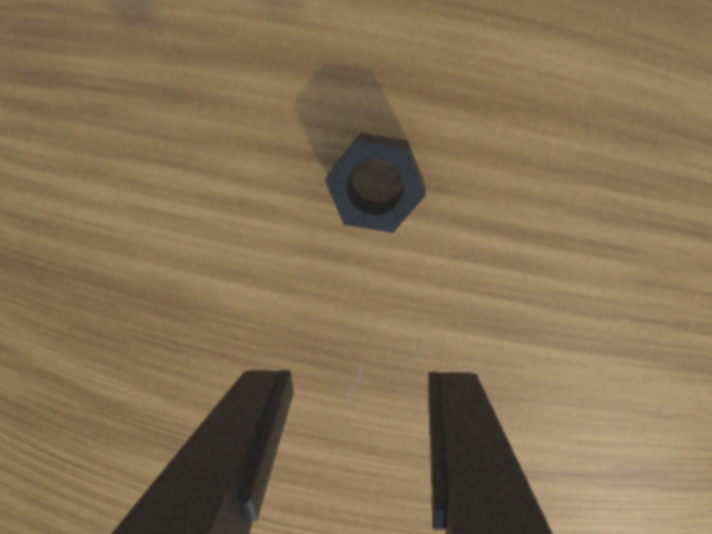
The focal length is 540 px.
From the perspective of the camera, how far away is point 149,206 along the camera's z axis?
13.5 cm

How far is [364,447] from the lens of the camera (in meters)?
0.159

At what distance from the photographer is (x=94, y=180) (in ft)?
0.439

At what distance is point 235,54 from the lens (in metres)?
0.117

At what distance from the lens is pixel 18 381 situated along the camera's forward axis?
168mm

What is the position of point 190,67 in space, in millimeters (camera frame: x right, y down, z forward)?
(-40, -46, 119)

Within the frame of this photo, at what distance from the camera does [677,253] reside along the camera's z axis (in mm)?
124

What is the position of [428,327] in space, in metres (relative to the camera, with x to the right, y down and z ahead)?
(0.018, 0.016, 0.140)

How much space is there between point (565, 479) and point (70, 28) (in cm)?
19.6

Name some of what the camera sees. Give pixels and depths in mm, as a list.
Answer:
- nut (369, 209): 122 mm

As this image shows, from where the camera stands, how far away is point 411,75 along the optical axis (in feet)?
0.377

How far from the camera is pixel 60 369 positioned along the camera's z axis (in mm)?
162
